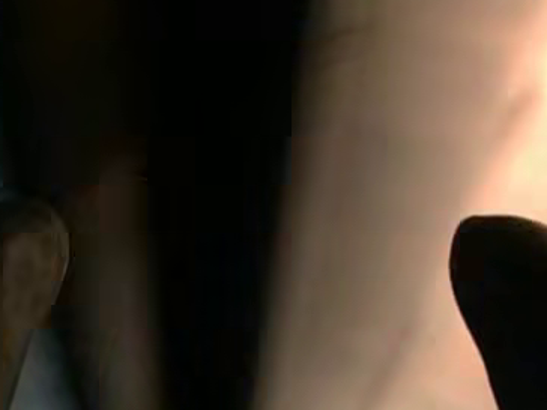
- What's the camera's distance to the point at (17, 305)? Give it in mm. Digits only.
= 80
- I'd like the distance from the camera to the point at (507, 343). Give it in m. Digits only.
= 0.091
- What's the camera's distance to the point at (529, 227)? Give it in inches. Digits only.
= 3.6
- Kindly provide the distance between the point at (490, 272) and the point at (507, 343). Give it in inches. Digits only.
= 0.4
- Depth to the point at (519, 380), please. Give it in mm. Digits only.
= 88
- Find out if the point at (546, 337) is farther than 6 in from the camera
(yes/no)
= no
